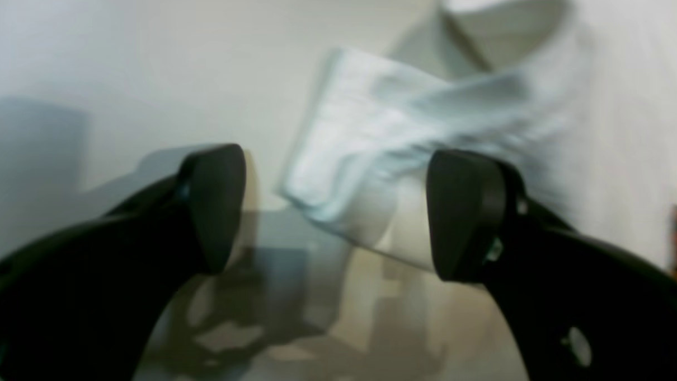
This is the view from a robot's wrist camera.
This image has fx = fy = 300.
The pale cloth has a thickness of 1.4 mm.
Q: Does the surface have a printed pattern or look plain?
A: It looks plain, with only shadows and soft reflections on it.
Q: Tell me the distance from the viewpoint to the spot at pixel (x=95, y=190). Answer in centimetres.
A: 9.9 centimeters
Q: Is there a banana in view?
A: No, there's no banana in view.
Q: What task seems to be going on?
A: The gripper seems to be handling or folding a piece of pale cloth.
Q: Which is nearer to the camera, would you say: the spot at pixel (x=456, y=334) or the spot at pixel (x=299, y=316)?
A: the spot at pixel (x=299, y=316)
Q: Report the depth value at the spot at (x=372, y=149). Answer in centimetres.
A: 11.7 centimeters
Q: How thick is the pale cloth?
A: 1.4 mm
